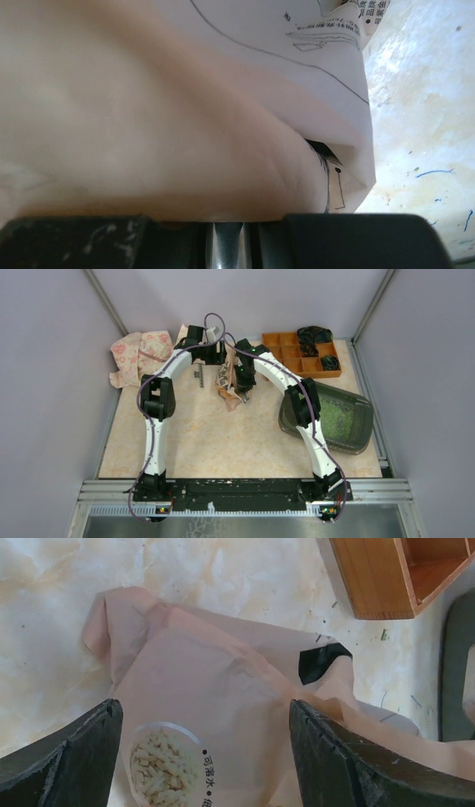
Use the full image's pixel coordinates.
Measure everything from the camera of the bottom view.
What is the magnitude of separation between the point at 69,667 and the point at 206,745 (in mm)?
80

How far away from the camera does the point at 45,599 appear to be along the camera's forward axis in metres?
0.169

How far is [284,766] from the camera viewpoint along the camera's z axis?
0.166 m

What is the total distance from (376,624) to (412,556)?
0.234ft

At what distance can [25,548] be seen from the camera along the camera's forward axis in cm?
16.1

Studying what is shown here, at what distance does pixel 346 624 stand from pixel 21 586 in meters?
0.233

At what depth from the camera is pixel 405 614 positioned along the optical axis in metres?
0.272

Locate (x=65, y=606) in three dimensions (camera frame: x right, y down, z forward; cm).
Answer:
(-8.6, -3.3, 17.5)

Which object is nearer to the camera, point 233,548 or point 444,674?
point 233,548

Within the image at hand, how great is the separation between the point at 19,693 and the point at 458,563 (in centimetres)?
32.5

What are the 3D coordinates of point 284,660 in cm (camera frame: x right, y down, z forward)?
(2.1, -0.6, 17.1)

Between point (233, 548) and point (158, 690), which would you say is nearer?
point (158, 690)

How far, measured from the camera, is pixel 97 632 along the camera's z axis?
18.4 cm

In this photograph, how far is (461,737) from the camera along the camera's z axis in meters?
0.382

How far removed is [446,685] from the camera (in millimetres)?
389

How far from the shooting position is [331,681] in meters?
0.160

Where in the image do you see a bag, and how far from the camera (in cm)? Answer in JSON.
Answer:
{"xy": [212, 680], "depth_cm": 16.8}

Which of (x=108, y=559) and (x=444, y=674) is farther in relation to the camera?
(x=444, y=674)
